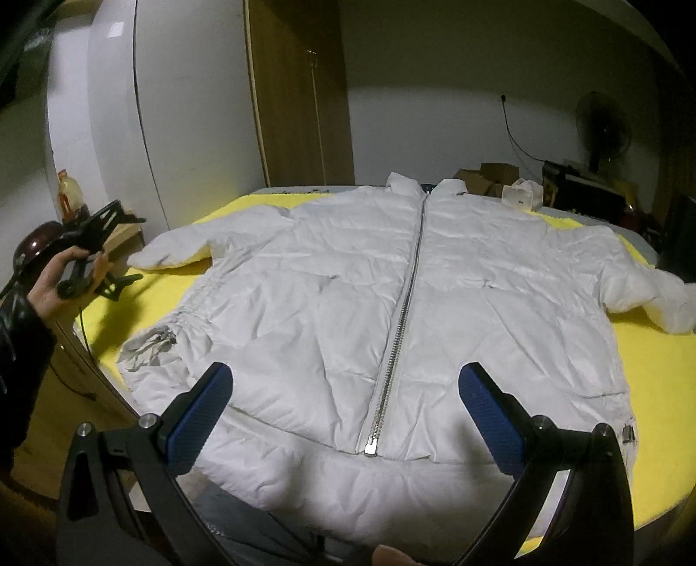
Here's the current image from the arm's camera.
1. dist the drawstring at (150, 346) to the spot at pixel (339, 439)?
21.3 centimetres.
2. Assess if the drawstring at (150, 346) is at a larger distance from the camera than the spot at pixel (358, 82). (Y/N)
N.
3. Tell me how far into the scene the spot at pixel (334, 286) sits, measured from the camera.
29.7 centimetres.
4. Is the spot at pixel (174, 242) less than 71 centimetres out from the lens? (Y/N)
Y.
